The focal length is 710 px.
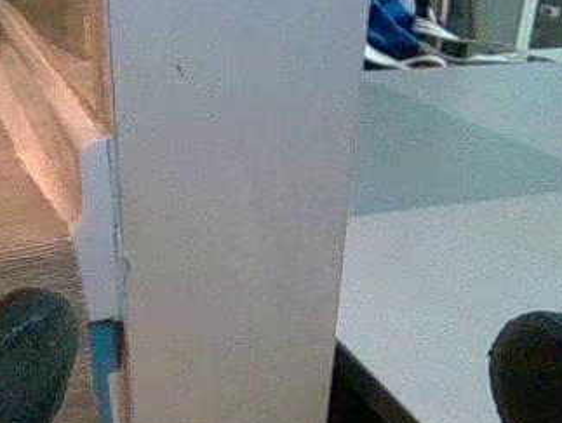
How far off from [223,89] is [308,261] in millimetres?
85

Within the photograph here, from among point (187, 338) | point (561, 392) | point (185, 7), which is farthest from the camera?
point (187, 338)

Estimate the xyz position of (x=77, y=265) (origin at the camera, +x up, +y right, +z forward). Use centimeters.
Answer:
(-2.0, -7.4, 25.6)

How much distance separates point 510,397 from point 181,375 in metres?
0.218

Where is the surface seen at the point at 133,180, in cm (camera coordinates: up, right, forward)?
(1.1, -5.3, 25.6)

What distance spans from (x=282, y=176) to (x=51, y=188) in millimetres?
91

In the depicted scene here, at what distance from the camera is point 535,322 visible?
0.321 feet

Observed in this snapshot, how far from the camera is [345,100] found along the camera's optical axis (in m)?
0.279

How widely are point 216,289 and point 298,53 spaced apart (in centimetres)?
9.8

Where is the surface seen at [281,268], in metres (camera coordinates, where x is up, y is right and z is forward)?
(-0.025, 0.000, 0.299)

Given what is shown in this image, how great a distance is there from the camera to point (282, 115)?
0.887ft

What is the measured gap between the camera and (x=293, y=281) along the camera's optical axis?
0.304 meters

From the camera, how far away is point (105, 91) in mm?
242

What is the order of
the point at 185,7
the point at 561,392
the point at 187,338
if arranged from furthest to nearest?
the point at 187,338, the point at 185,7, the point at 561,392

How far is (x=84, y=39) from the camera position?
9.79 inches

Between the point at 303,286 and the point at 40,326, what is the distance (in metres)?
0.221

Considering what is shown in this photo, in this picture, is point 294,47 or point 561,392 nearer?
point 561,392

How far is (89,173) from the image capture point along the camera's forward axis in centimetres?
24.9

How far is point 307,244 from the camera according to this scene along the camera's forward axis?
0.982 ft

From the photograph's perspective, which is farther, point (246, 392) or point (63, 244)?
point (246, 392)

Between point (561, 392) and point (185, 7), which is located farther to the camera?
point (185, 7)

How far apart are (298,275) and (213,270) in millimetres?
39

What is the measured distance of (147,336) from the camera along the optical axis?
284mm
